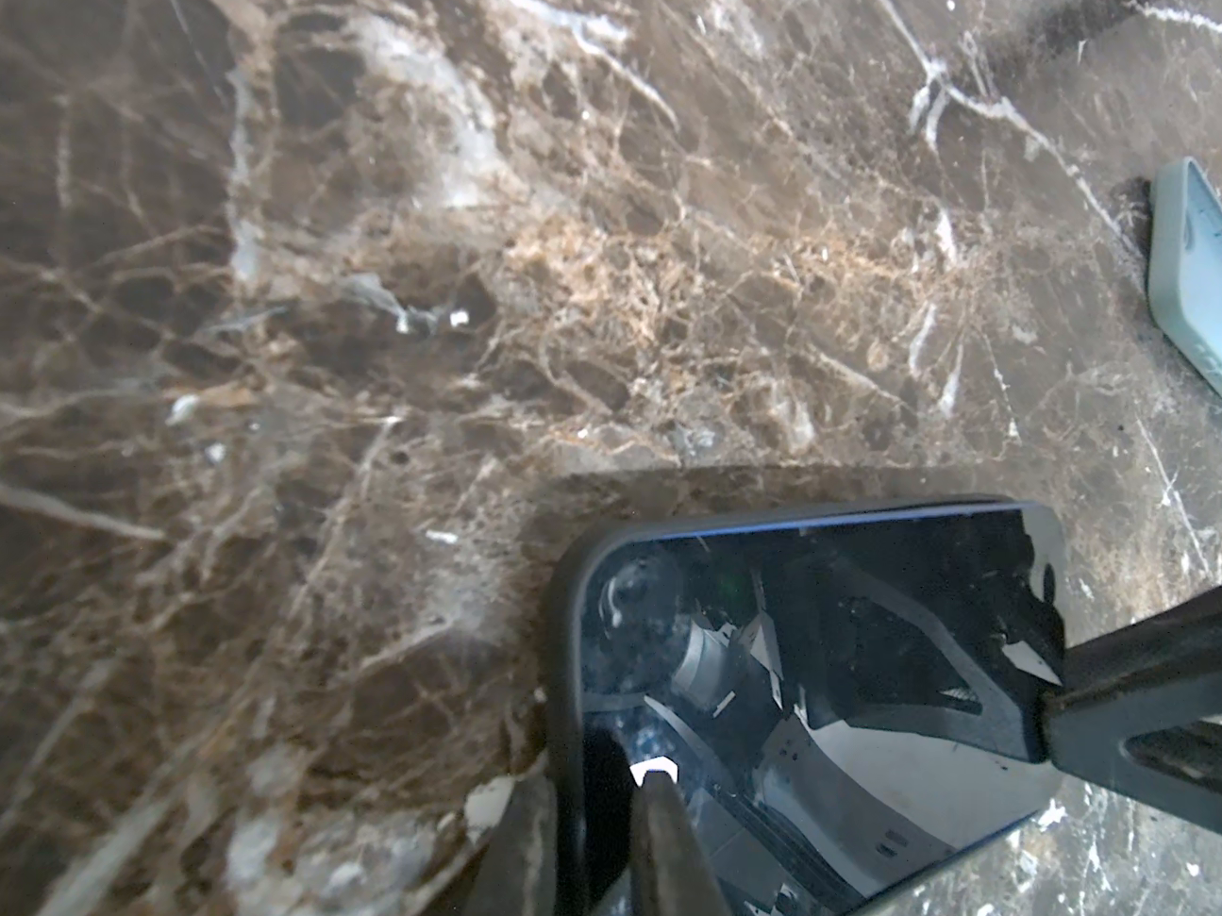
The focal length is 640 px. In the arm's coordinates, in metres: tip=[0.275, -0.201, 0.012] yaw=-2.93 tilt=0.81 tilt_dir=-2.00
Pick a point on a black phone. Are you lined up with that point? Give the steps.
Black phone: pixel (819, 657)
Where the gripper would land if it went straight down: (583, 817)
Error right in the image ≈ 0.050 m
Error up in the image ≈ 0.017 m
Image right, in the arm's axes = (cos(yaw), sin(yaw)) = (cos(-2.93), sin(-2.93)) = (-0.978, -0.210)
Image up, in the arm's axes = (-sin(yaw), cos(yaw)) = (0.210, -0.978)
Move = error right * image right + error up * image up = 0.050 * (-0.978, -0.210) + 0.017 * (0.210, -0.978) = (-0.045, -0.027) m
Target = tip + move = (0.275, -0.201) + (-0.045, -0.027) = (0.230, -0.228) m
Length of the move = sqrt((-0.045)^2 + (-0.027)^2) = 0.052 m
Lined up (within 0.02 m)? 0.052 >= 0.02, so no
